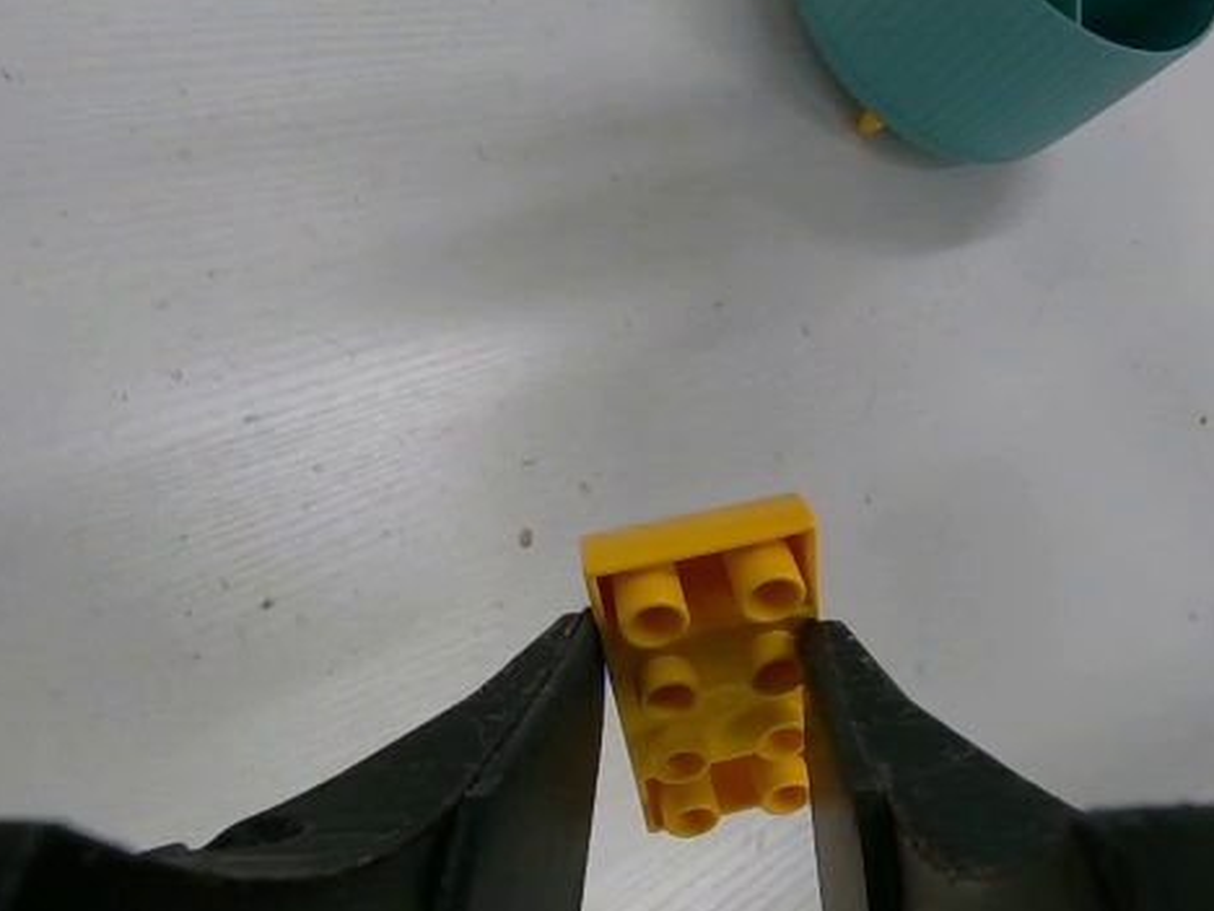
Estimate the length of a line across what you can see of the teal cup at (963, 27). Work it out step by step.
Real span ≈ 14.6 cm
Edges: (805, 27), (1212, 27)
Span in the image = 1212 - 805 = 407 px
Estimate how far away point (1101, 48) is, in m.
0.323
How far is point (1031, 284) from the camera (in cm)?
42.4
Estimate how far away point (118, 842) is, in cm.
23.9
